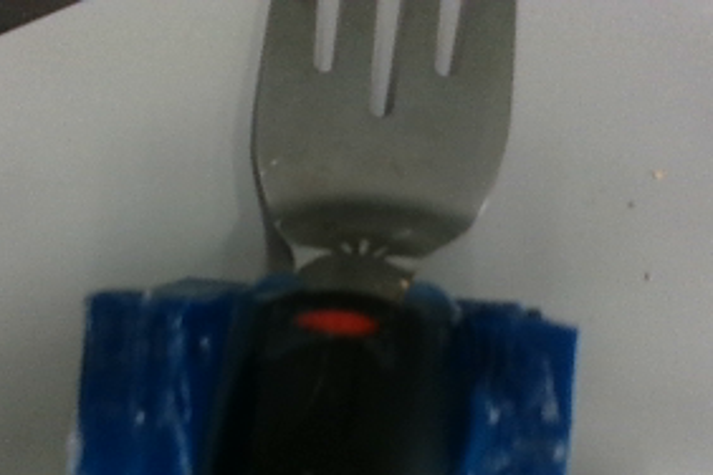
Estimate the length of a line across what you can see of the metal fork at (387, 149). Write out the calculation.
Real span ≈ 4.2 cm
Endpoints: (254, 149), (504, 149)
Apparent span = 504 - 254 = 250 px
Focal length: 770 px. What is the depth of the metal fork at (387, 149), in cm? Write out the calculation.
Distance = focal length * real span / apparent span = 770 * 4.2 / 250 = 12.9 cm
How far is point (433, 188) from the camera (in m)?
0.125
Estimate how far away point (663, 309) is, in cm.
12.2
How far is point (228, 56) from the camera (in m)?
0.140
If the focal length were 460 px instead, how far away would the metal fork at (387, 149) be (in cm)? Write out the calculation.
Distance = focal length * real span / apparent span = 460 * 4.2 / 250 = 7.7 cm
